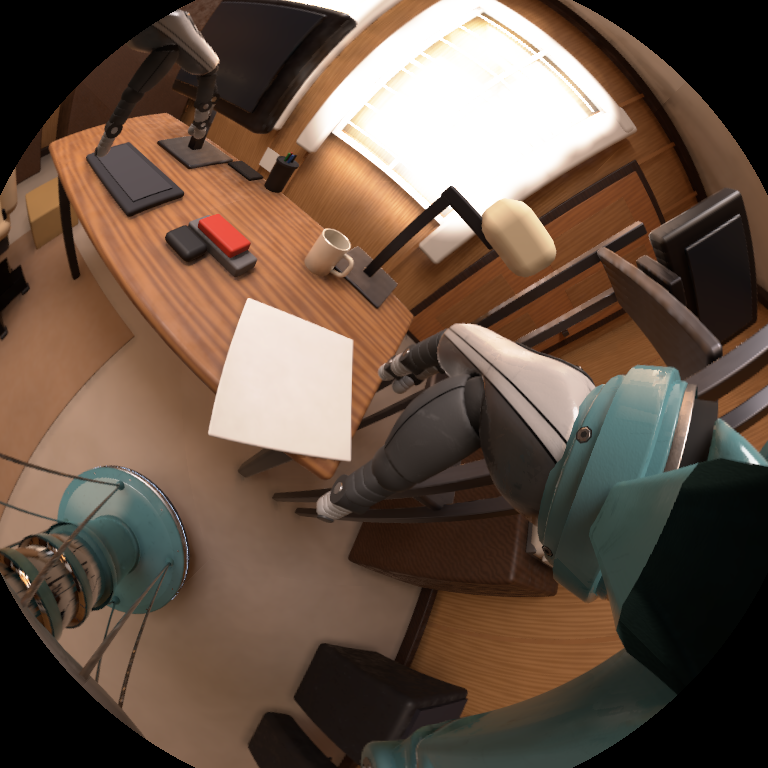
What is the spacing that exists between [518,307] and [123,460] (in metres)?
1.406

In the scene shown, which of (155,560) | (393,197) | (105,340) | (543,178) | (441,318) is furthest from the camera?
(441,318)

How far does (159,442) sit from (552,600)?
70.54 inches

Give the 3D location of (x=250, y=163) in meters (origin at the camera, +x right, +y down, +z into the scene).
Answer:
(-1.115, -1.842, 1.384)

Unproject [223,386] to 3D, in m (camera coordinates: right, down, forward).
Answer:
(-0.237, 0.004, 0.330)

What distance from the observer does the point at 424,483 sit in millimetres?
383

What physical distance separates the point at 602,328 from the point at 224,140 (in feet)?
11.588

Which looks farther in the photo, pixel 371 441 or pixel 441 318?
pixel 441 318

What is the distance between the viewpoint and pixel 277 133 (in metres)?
1.144

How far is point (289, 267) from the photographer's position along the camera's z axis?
0.515 metres

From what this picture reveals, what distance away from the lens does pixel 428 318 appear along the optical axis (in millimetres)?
1891

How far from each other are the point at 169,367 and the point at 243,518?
708 millimetres

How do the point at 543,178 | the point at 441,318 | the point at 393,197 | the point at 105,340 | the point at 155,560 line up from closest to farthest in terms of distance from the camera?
the point at 155,560, the point at 105,340, the point at 543,178, the point at 393,197, the point at 441,318

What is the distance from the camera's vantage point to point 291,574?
2.752ft

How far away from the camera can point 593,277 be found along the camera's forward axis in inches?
46.99

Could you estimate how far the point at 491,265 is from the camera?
145.4 cm

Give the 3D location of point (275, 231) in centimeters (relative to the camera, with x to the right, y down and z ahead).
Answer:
(-27.1, -38.1, 52.7)

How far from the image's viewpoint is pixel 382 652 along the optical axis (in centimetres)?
84.5

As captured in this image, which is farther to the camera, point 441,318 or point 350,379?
point 441,318

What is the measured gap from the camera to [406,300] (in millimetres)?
1920

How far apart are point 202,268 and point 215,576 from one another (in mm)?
1039

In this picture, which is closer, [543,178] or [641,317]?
[641,317]

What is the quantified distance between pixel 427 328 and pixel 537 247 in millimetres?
1580
